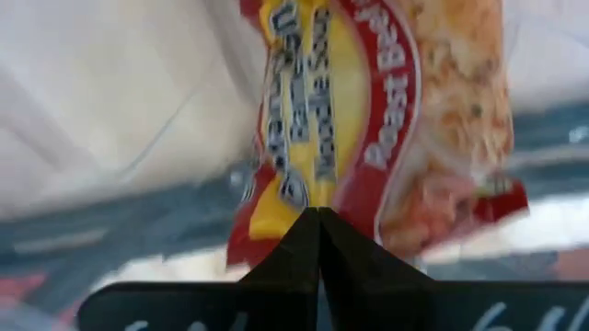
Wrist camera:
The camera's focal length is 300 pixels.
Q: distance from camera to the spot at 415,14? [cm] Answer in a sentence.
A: From the lens, the spot at 415,14 is about 10.2 cm away.
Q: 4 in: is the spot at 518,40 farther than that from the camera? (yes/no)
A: Yes
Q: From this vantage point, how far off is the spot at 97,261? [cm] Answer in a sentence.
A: Relative to the camera, the spot at 97,261 sits at a depth of 26.9 cm.
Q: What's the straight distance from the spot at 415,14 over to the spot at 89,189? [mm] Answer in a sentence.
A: The vector from the spot at 415,14 to the spot at 89,189 has a length of 268 mm.
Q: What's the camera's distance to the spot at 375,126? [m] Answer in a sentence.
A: The range from the camera to the spot at 375,126 is 0.106 m.
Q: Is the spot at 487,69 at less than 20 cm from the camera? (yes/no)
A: Yes
